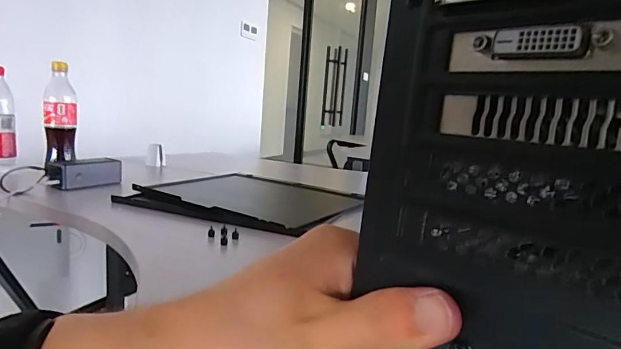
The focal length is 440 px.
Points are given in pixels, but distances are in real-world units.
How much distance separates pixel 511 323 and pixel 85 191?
2.831 feet

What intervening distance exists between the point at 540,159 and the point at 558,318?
0.150 ft

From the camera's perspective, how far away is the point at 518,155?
5.28 inches

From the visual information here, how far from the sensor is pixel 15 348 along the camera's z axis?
0.615 ft

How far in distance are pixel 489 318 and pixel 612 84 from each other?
0.249ft

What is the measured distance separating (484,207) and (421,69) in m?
0.053

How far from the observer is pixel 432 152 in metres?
0.153

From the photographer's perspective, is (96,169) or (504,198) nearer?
(504,198)

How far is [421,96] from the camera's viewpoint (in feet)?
0.515

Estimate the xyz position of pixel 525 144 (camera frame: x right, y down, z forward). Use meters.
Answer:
(0.064, -0.009, 0.133)

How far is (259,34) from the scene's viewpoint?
2620 millimetres

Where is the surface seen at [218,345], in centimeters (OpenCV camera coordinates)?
(-3.5, 6.4, 16.3)

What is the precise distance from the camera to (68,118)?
90.8 cm

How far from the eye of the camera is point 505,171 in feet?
0.448

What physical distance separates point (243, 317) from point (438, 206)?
83 millimetres

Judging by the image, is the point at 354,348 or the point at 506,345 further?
the point at 354,348

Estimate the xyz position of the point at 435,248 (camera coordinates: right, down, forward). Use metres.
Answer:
(0.043, 0.026, 0.153)

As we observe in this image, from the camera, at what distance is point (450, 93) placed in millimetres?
149

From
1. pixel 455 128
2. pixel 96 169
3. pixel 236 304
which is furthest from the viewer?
pixel 96 169

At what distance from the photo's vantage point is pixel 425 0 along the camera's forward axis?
15.6 cm

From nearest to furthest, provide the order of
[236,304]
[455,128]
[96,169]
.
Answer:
[455,128]
[236,304]
[96,169]

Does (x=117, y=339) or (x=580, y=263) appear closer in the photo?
(x=580, y=263)

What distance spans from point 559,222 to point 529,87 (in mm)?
40
